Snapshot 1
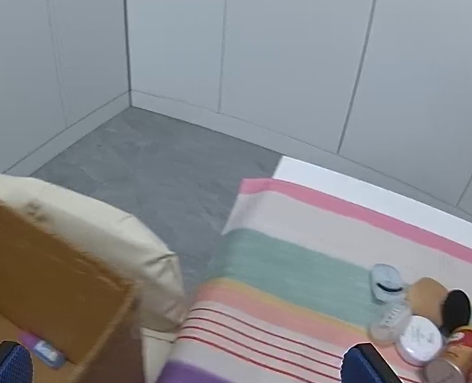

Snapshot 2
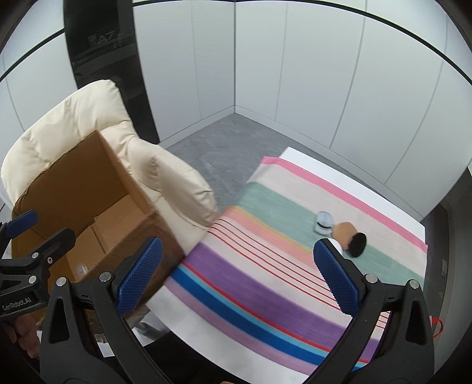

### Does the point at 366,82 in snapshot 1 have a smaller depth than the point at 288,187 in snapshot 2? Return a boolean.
False

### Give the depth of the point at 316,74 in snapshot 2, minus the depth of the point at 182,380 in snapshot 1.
0.559 m.

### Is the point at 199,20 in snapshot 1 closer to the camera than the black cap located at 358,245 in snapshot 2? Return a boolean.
False

